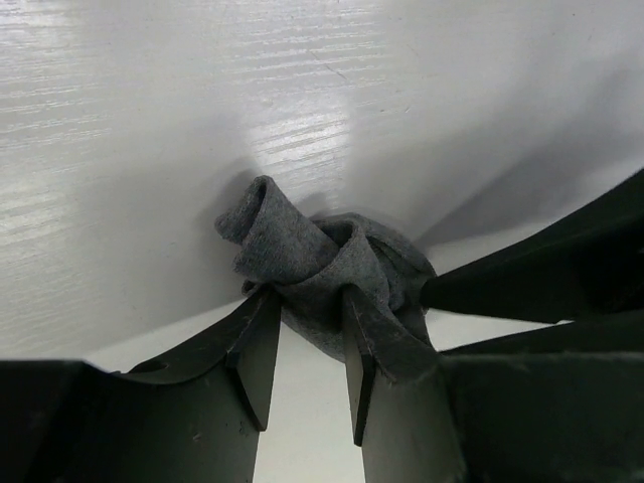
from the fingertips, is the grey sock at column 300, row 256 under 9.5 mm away No
